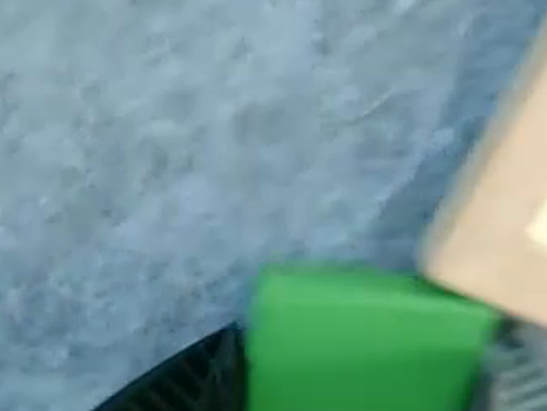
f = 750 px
The spot at 346,14 nearer to the lens than the spot at 127,360?
Answer:
Yep.
The spot at 44,375 nearer to the lens than the spot at 384,15?
Answer:
Nope.
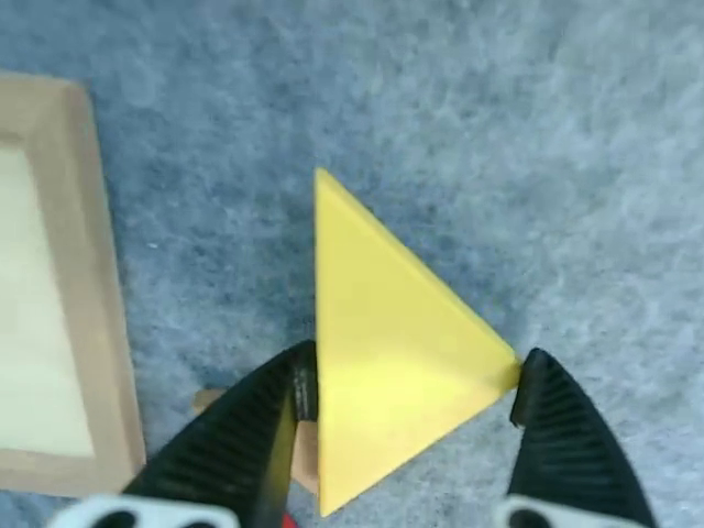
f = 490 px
The spot at 146,408 nearer to the lens than the spot at 70,314?
Answer:
Nope.
